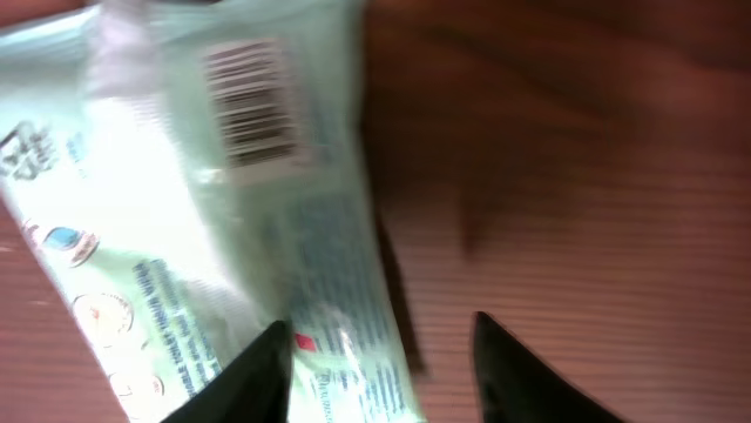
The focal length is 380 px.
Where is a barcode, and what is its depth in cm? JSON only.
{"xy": [247, 72], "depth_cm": 8.9}
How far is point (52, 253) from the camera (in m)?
0.099
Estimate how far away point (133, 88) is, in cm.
8.7
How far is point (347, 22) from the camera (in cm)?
9.1
